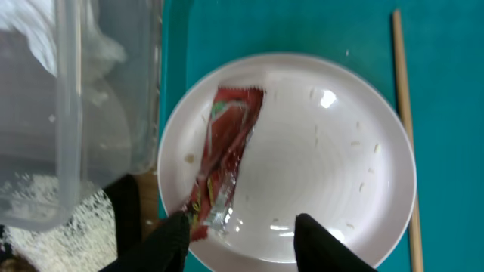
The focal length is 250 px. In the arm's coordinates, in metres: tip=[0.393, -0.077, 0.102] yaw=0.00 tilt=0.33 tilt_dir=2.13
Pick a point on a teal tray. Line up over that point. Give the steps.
Teal tray: at (219, 31)
Spot straight below the gripper: (265, 156)
Offset right in the picture ≈ -0.037 m
Offset up in the picture ≈ 0.096 m
Picture right, in the arm's axes = (cos(yaw), sin(yaw)) = (cos(0.00), sin(0.00)) = (1.000, 0.000)
Picture up, in the arm's axes = (-sin(yaw), cos(yaw)) = (0.000, 1.000)
Move = offset right * picture right + offset up * picture up = -0.037 * (1.000, 0.000) + 0.096 * (0.000, 1.000) = (-0.037, 0.096) m
Goal = tip + move = (0.393, -0.077) + (-0.037, 0.096) = (0.356, 0.019) m
Length of the move = sqrt((-0.037)^2 + 0.096^2) = 0.103 m
Already lined up (within 0.02 m)? 0.103 >= 0.02, so no
